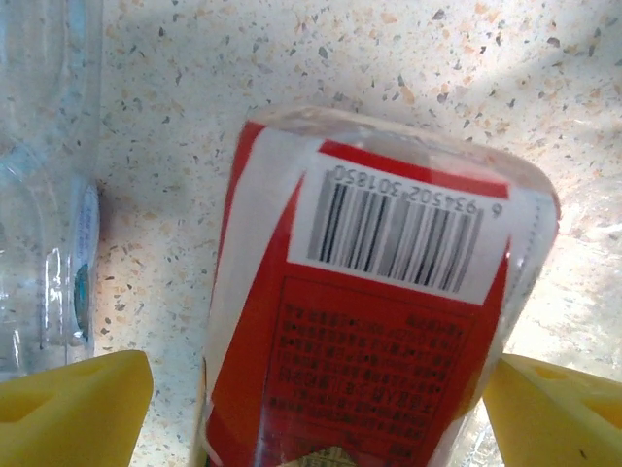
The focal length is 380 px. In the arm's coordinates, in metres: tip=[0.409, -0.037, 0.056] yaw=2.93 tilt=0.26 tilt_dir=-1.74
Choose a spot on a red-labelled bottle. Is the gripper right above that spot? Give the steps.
Red-labelled bottle: pixel (379, 331)
Where the gripper would land: (316, 372)
Error right in the image ≈ 0.012 m
Error up in the image ≈ 0.022 m
Image right, in the arm's axes = (cos(yaw), sin(yaw)) = (cos(2.93), sin(2.93)) = (-0.978, 0.210)
Image up, in the arm's axes = (-sin(yaw), cos(yaw)) = (-0.210, -0.978)
Move = error right * image right + error up * image up = 0.012 * (-0.978, 0.210) + 0.022 * (-0.210, -0.978) = (-0.016, -0.019) m
Target = tip + move = (0.409, -0.037) + (-0.016, -0.019) = (0.393, -0.056) m
Distance to move = sqrt((-0.016)^2 + (-0.019)^2) = 0.025 m
Lined up (within 0.02 m)? 0.025 >= 0.02, so no
